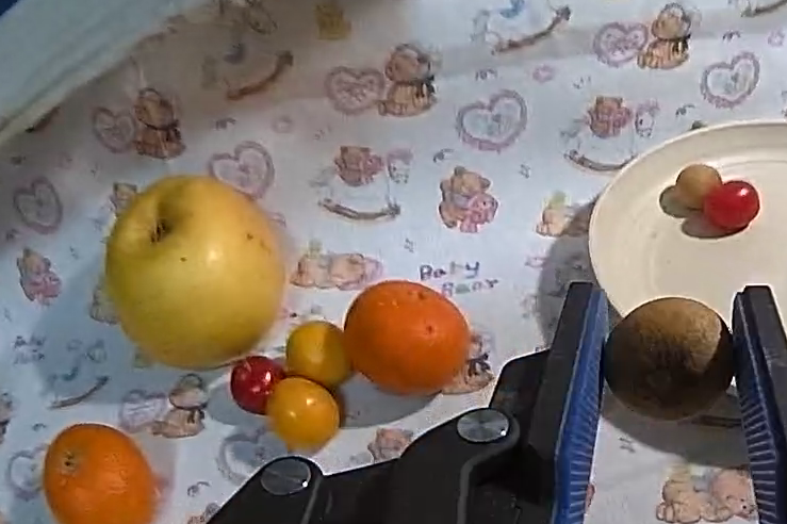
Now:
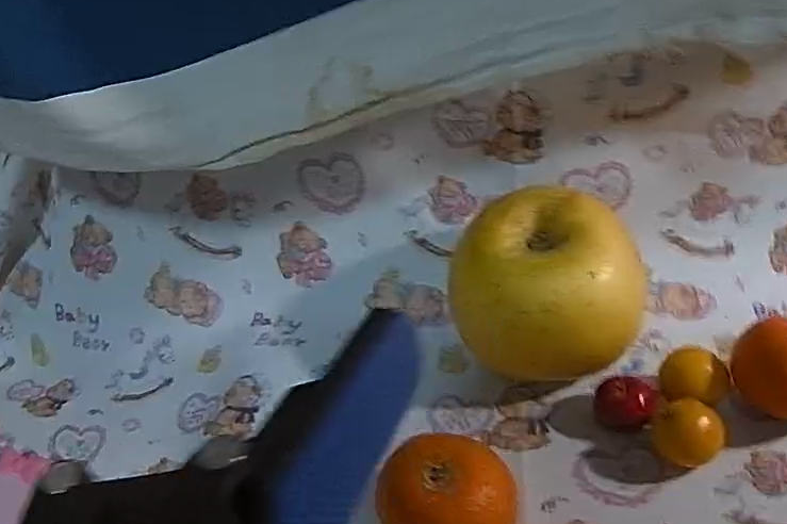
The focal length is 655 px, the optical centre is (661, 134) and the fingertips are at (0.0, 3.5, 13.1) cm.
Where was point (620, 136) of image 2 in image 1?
[245, 114]
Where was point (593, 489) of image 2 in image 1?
[230, 473]
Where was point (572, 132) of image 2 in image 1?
[203, 118]
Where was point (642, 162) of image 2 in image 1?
[274, 136]
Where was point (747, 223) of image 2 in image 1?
[406, 180]
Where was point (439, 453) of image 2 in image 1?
[72, 441]
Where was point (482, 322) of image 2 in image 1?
[127, 317]
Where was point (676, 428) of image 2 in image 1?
[281, 409]
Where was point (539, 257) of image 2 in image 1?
[148, 248]
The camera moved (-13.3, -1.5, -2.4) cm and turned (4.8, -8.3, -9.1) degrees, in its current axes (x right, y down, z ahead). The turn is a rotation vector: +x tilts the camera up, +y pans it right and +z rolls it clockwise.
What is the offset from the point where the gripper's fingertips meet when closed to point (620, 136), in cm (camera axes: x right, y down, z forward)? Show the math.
Match in image 1: (245, 114)
Lens distortion: too large to triangulate
Depth ≈ 31.1 cm
Right of the camera = (x - centre x) * depth / focal length = (620 - 661) * 31.1 / 655 = -1.9 cm
Down from the camera = (y - centre y) * depth / focal length = (136 - 134) * 31.1 / 655 = 0.1 cm
Offset = (right, down, depth) - fingertips = (-1.9, 0.1, 31.1) - (0.0, 3.5, 13.1) = (-1.9, -3.4, 18.0) cm
Is that point where the fingertips would close? no
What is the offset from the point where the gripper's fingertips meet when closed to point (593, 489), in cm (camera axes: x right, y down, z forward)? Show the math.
Match in image 1: (230, 473)
Lens distortion: too large to triangulate
Depth ≈ 22.4 cm
Right of the camera ≈ -2.6 cm
Down from the camera ≈ 13.6 cm
Offset = (right, down, depth) - fingertips = (-2.6, 13.6, 22.4) - (0.0, 3.5, 13.1) = (-2.6, 10.1, 9.3) cm
Is that point where the fingertips would close? no
